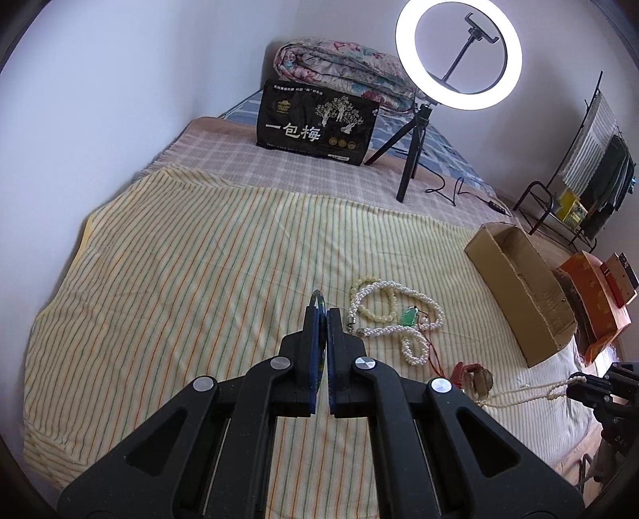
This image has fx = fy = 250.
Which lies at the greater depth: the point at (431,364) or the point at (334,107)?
the point at (334,107)
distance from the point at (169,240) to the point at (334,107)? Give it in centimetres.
38.0 cm
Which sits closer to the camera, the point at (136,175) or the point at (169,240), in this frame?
the point at (169,240)
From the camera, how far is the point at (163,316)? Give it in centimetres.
19.8 cm
